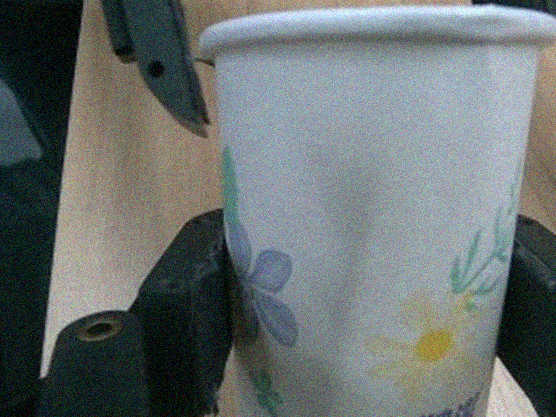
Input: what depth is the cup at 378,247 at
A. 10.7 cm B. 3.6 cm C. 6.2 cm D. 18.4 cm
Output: C
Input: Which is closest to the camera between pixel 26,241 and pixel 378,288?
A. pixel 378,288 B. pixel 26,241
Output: A
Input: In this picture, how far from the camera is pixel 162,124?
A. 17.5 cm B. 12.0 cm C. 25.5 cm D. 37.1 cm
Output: C
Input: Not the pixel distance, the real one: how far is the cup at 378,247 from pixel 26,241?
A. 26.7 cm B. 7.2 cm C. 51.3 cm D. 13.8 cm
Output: A
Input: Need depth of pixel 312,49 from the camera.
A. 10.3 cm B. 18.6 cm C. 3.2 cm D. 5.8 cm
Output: D
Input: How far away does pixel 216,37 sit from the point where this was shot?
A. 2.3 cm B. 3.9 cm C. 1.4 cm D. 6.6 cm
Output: D
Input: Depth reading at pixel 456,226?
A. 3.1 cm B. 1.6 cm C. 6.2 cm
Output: C
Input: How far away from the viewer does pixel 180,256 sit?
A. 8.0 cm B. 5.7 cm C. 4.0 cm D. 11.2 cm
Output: A
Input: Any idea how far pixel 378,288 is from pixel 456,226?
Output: 1.4 cm
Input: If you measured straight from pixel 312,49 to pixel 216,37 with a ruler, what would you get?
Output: 1.6 cm
